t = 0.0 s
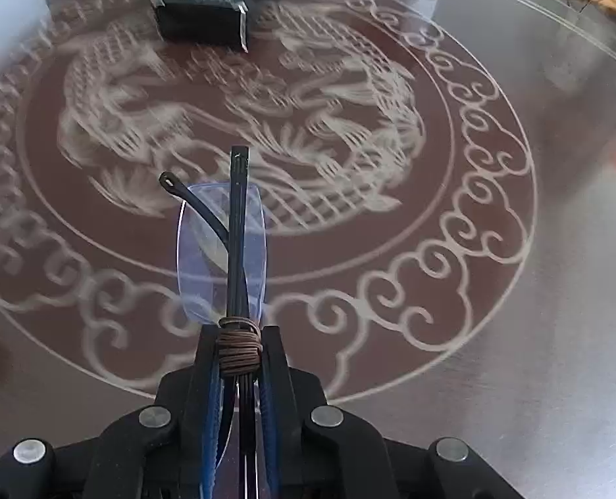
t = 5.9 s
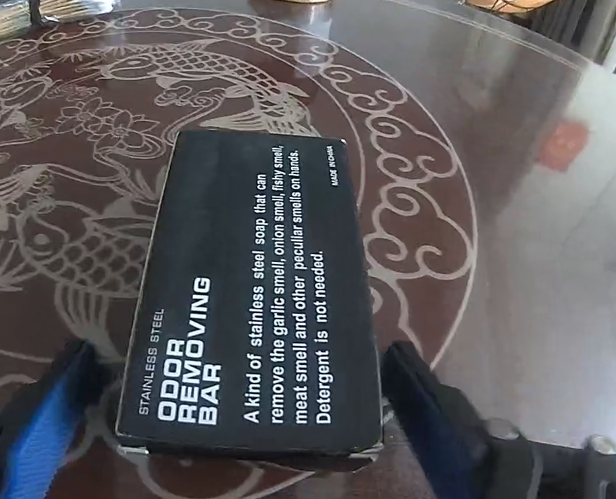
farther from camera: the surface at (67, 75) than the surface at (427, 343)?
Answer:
Yep.
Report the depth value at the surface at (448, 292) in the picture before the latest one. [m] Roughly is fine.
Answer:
0.17 m.
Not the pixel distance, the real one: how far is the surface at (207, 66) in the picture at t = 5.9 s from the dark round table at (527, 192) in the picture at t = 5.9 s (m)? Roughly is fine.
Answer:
0.20 m.
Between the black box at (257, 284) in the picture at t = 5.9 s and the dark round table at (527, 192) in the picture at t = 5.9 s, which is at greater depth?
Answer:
The dark round table.
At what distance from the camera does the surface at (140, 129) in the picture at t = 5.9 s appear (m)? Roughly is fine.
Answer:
0.18 m.
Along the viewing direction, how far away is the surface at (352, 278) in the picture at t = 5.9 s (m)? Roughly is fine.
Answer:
0.12 m.
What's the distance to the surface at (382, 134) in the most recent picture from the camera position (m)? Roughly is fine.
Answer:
0.20 m.
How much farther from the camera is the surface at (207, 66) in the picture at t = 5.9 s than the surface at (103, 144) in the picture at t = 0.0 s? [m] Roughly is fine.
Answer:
0.04 m.
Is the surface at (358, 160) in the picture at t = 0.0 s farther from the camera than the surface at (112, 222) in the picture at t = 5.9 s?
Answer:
Yep.
